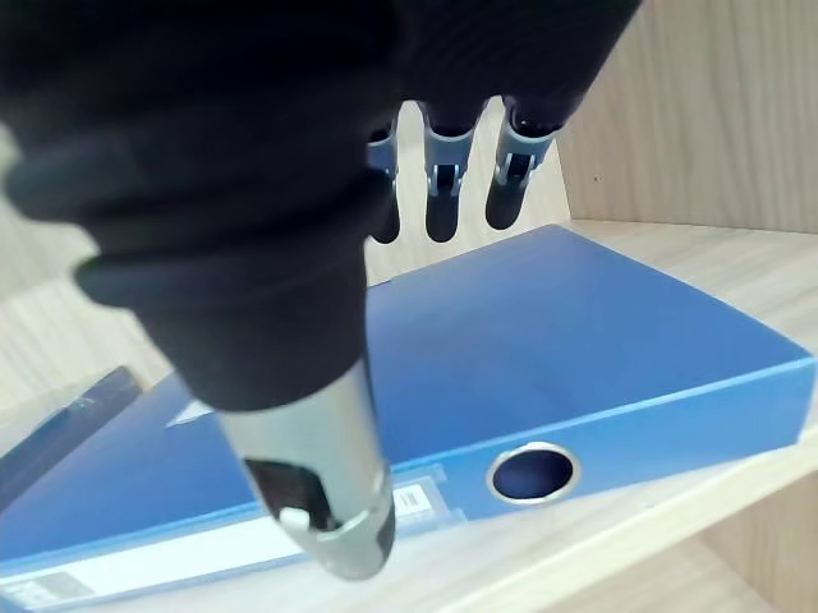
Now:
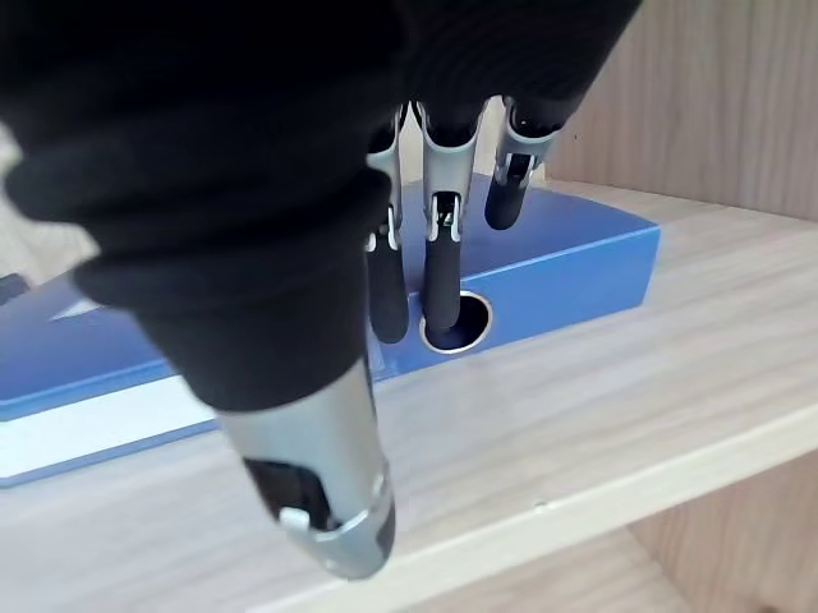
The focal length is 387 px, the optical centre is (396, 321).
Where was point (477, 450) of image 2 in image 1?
hidden
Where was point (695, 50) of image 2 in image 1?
[694, 101]
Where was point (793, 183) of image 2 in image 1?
[808, 202]
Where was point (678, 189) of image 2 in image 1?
[702, 217]
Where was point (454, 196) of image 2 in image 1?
moved
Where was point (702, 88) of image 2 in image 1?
[706, 131]
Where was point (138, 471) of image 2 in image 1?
hidden
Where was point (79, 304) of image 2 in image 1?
hidden
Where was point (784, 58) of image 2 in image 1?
[776, 99]
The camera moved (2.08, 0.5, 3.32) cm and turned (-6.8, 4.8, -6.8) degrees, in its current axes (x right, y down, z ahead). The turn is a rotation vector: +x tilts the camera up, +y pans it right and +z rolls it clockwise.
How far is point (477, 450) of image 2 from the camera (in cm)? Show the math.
In image 1: hidden, so can't triangulate
Estimated depth ≈ 13.4 cm
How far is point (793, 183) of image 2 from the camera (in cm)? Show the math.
In image 1: (808, 202)
Lens distortion: too large to triangulate
Estimated depth ≈ 20.9 cm
